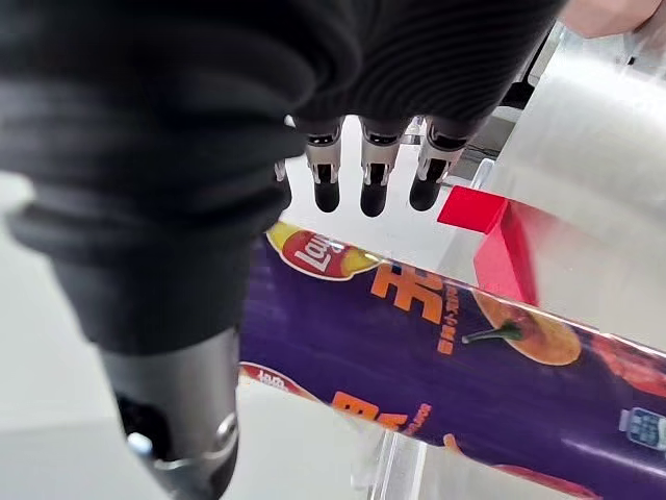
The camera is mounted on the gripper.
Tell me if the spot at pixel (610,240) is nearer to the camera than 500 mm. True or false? True.
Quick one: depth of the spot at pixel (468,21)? Approximately 60 mm.
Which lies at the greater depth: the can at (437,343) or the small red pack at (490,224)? The small red pack, it's more distant.
